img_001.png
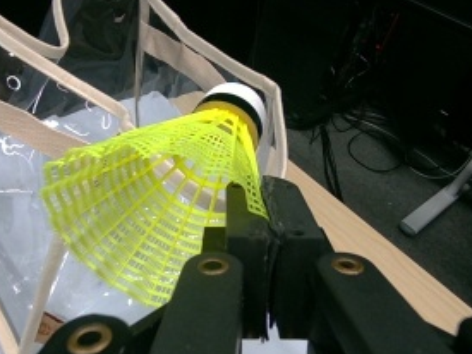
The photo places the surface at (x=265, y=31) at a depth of 1.66 m.
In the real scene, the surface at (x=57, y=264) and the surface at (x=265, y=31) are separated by 1.59 m, point to point.
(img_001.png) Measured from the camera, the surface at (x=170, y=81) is 0.39 m away.
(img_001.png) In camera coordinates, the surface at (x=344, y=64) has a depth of 1.76 m.
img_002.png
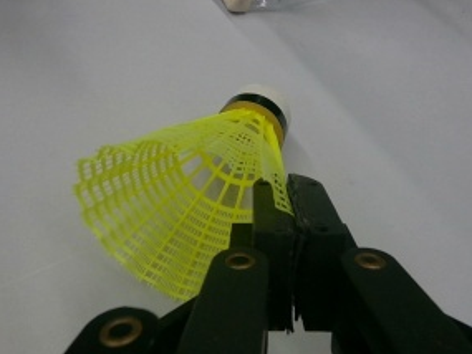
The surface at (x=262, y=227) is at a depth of 0.08 m.
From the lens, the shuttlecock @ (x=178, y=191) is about 0.11 m away.
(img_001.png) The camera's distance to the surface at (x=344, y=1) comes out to 1.40 m.
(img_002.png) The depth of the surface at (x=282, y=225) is 0.08 m.
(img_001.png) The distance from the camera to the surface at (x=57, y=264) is 0.25 m.
